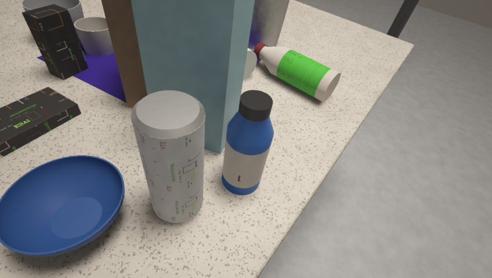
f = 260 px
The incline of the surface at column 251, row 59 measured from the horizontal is 90°.
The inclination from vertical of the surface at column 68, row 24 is 0°.
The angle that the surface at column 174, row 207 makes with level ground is 90°.
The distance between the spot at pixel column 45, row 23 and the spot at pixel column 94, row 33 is 8.9 cm.
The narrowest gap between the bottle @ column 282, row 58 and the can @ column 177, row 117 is 25.7 cm.
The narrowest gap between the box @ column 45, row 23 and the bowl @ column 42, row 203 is 20.2 cm.
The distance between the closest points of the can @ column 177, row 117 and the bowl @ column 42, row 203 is 2.2 cm.
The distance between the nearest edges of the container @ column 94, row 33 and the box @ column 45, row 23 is 2.9 cm.
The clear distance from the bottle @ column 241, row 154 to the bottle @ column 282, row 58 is 18.6 cm.
